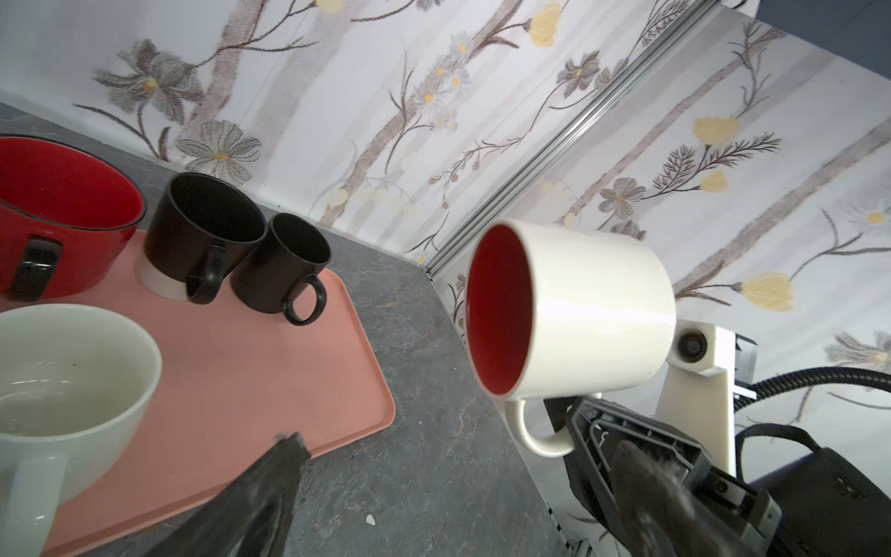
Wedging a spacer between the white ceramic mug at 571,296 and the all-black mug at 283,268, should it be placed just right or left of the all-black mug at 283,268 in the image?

right

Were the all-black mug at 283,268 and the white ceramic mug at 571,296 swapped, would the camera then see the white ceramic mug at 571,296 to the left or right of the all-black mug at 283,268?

left

